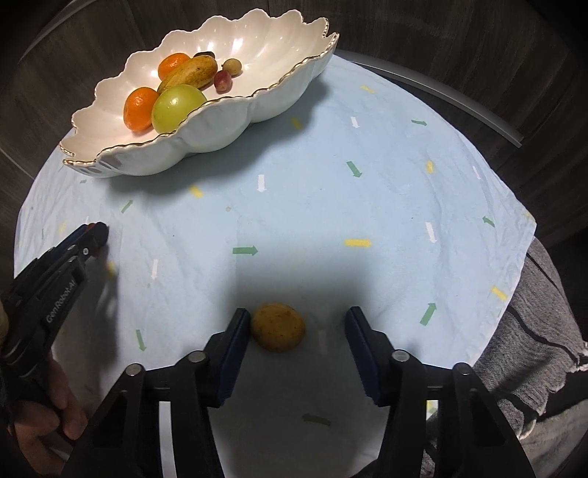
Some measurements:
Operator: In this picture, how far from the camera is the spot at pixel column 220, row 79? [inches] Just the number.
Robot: 6.5
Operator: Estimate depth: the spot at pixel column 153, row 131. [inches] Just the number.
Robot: 6.6
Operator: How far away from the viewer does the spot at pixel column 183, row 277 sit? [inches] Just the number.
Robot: 5.2
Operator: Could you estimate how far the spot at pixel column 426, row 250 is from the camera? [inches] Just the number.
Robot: 5.0
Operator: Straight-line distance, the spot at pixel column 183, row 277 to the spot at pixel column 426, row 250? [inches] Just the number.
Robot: 6.2
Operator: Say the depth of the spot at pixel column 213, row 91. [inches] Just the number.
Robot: 7.1
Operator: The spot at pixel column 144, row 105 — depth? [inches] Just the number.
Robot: 5.6
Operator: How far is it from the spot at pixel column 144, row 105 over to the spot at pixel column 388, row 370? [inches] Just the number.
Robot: 10.4
